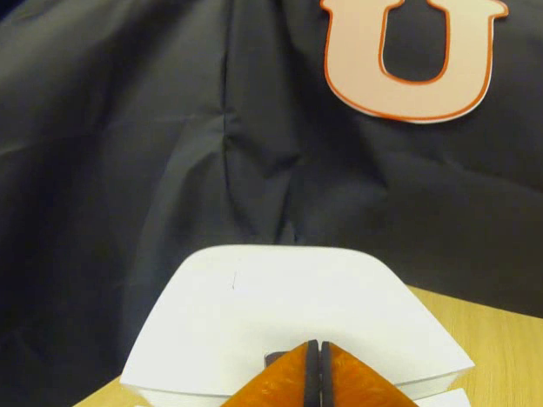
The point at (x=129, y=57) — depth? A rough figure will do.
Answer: around 479mm
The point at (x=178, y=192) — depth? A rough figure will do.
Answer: around 656mm
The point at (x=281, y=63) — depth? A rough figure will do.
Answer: around 614mm
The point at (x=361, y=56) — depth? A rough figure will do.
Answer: around 424mm
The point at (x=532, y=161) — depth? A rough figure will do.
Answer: around 279mm
